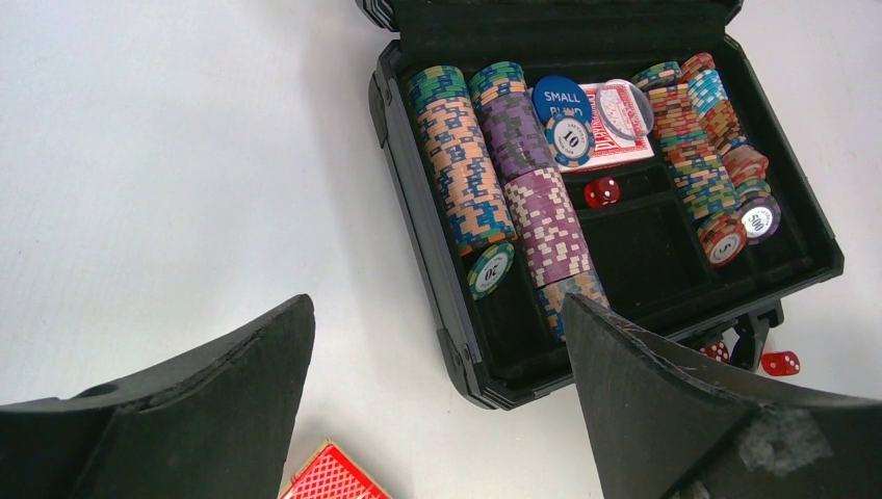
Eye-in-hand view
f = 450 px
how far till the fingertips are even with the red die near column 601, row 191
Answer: roughly 15.1 centimetres
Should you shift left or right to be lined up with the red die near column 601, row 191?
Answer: right
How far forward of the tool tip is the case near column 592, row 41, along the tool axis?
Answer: roughly 23.4 centimetres
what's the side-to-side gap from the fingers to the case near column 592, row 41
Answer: 10.8 centimetres right
